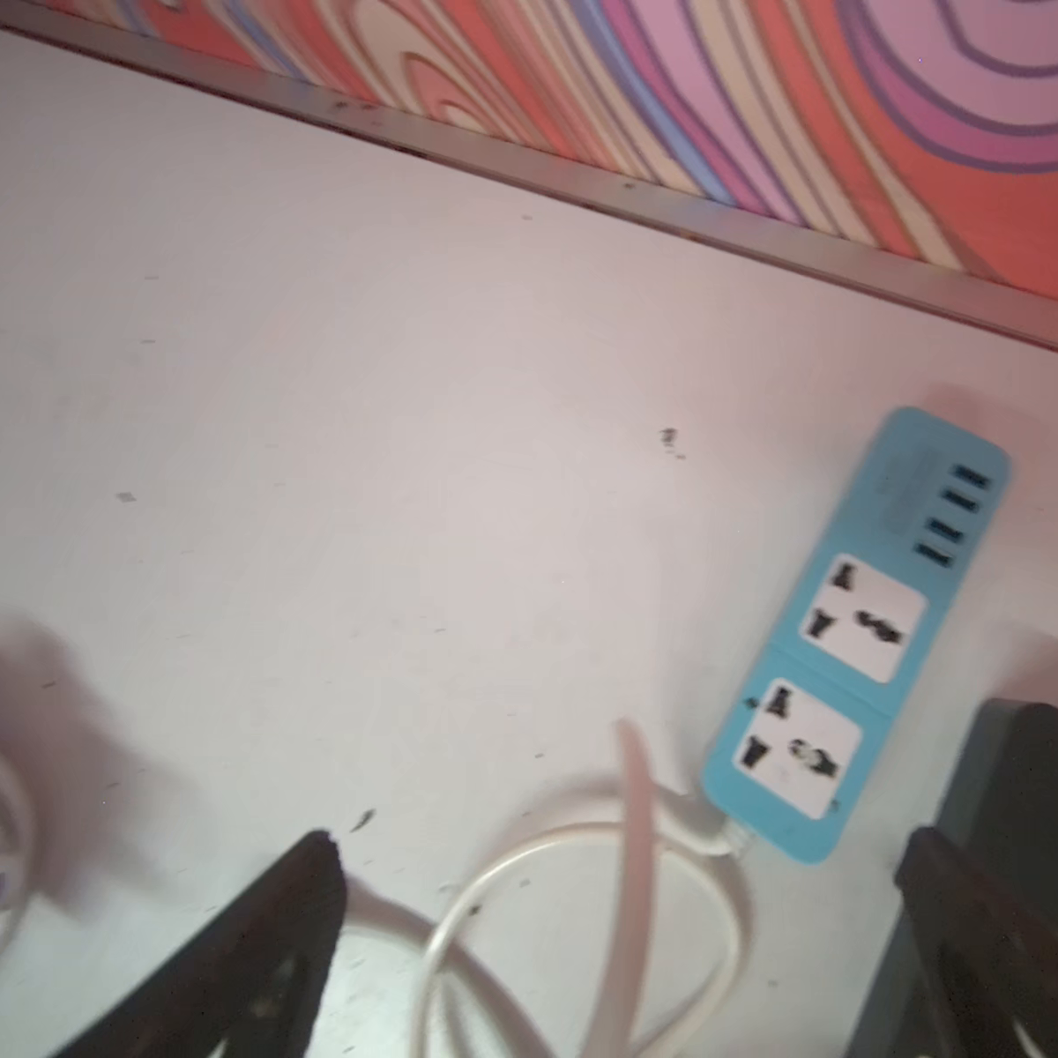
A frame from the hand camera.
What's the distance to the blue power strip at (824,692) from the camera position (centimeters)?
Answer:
I'd estimate 21.5 centimeters.
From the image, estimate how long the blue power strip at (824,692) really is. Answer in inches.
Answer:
Around 6.4 inches long.
